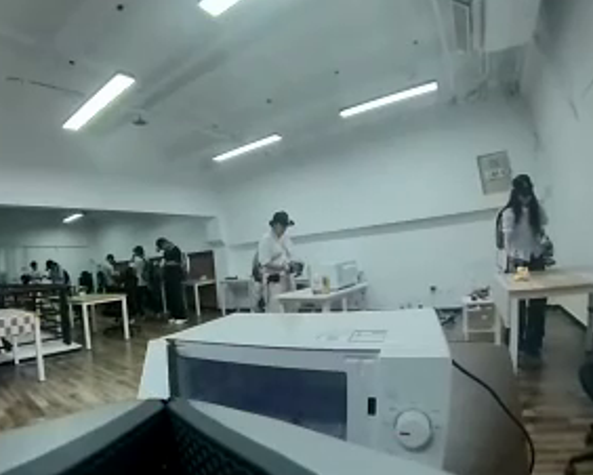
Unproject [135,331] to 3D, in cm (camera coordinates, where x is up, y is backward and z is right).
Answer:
(-165.3, -483.9, -267.6)

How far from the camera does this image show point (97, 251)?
505.2 cm

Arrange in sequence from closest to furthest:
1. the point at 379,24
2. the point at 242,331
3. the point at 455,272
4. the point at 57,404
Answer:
the point at 242,331
the point at 57,404
the point at 379,24
the point at 455,272

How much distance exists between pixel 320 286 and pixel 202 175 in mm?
3972

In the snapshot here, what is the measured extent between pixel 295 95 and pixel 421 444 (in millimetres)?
4666

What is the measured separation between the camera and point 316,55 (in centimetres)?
361.7

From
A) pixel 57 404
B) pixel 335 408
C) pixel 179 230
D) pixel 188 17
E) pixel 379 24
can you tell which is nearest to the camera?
pixel 335 408

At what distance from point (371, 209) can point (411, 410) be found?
4.95 metres

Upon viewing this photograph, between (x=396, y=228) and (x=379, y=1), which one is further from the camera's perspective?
(x=396, y=228)

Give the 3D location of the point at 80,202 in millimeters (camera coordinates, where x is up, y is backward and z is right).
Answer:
(542, -3814, -3021)

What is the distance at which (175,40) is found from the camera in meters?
2.92

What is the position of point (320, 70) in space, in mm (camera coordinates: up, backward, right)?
(2083, -3944, 400)

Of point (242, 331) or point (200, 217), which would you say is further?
point (200, 217)

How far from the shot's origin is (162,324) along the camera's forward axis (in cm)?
520.6

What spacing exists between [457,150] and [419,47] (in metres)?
1.56

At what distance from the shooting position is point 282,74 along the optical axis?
3892mm

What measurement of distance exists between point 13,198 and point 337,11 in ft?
14.45

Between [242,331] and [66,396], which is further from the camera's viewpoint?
[66,396]

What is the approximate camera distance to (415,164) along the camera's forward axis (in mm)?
4870

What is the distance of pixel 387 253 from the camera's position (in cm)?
508.8

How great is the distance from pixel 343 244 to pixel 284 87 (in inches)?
101.06

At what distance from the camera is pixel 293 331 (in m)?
0.53

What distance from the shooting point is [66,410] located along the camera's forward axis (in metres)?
1.83
